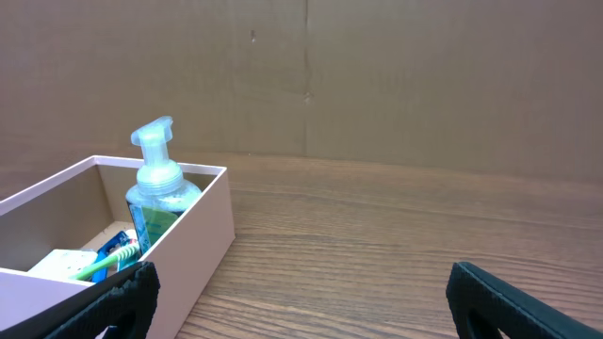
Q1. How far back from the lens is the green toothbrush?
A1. 32.6 cm

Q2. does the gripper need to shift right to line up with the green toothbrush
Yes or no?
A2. no

